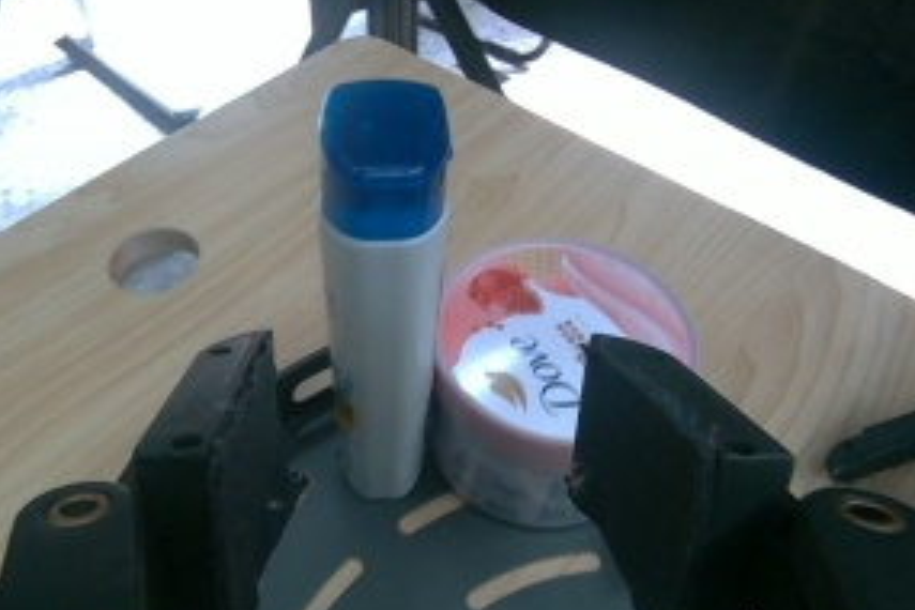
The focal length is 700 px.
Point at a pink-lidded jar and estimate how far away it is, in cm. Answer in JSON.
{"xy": [544, 293], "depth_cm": 26.5}
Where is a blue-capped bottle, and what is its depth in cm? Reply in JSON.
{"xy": [383, 123], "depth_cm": 17.0}
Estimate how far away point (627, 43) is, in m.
1.222
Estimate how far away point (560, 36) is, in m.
1.313
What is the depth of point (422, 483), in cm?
29.9
